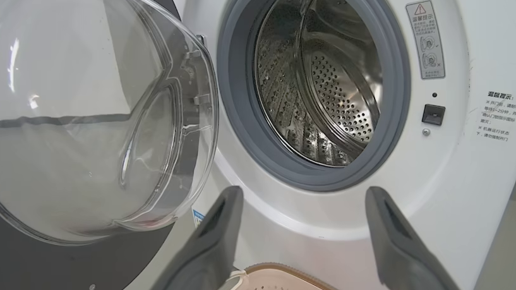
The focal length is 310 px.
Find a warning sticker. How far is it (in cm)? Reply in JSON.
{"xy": [419, 10], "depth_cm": 33.9}
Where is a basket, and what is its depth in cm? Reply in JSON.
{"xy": [276, 289], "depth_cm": 62.7}
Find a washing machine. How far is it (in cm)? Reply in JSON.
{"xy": [304, 60], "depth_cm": 89.6}
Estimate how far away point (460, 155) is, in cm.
35.1
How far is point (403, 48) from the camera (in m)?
0.365
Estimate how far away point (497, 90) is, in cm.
30.6
